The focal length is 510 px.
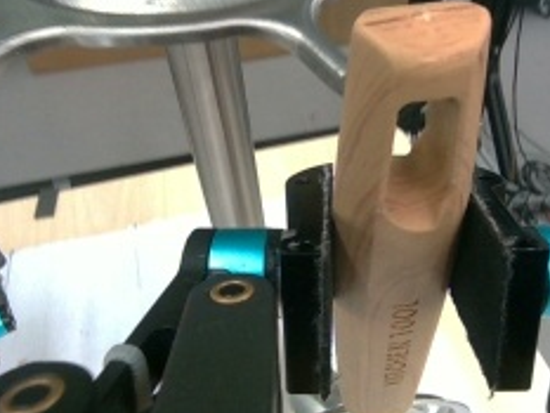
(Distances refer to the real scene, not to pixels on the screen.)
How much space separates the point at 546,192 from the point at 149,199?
1137 mm

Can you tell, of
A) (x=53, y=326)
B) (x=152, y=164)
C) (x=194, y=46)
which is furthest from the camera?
(x=152, y=164)

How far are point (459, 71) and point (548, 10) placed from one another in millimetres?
2438

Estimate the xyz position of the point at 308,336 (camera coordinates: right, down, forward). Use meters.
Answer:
(0.005, 0.021, 0.082)

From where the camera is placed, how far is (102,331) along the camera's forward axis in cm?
49.2

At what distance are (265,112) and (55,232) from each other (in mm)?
1228

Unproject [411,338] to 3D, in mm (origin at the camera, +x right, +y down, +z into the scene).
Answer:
(31, 30, 115)

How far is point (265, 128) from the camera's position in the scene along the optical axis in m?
1.699

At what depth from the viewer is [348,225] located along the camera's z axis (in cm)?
9.0

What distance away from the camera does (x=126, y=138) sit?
5.599 ft

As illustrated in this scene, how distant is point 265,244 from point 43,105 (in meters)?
1.957

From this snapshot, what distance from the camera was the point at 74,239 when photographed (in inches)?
22.40

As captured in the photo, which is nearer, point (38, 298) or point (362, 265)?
point (362, 265)

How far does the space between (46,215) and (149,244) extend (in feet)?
0.469

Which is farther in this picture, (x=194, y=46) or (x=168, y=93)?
(x=168, y=93)

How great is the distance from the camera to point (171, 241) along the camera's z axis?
0.555 m

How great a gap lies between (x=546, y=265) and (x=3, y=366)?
0.506 m

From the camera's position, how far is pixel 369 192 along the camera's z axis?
0.274ft

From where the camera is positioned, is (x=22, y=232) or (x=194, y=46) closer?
(x=194, y=46)

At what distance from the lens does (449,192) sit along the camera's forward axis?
0.277 feet

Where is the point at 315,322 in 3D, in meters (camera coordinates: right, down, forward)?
(0.007, 0.018, 0.082)

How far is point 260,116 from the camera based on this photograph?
5.694 feet

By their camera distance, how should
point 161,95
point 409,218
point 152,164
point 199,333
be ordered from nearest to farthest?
point 199,333 → point 409,218 → point 152,164 → point 161,95
